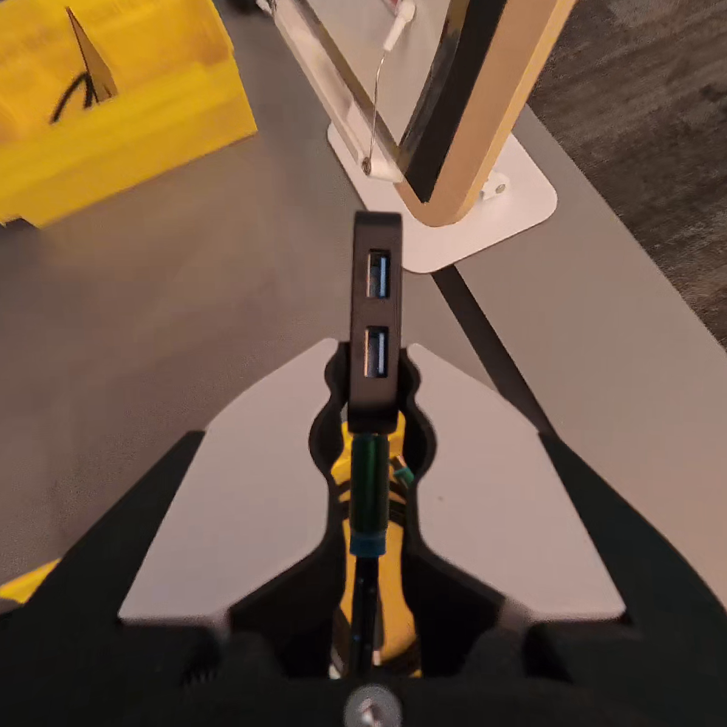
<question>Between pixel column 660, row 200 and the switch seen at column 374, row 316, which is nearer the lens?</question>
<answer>switch seen at column 374, row 316</answer>
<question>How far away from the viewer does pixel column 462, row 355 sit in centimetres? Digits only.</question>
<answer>42.6</answer>
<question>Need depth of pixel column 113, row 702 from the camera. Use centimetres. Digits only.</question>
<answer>5.5</answer>
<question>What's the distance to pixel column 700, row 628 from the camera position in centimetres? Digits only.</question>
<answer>6.0</answer>
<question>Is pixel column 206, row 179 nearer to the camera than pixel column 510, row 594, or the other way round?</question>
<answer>pixel column 510, row 594</answer>
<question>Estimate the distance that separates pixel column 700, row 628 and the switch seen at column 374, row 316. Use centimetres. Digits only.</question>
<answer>8.8</answer>
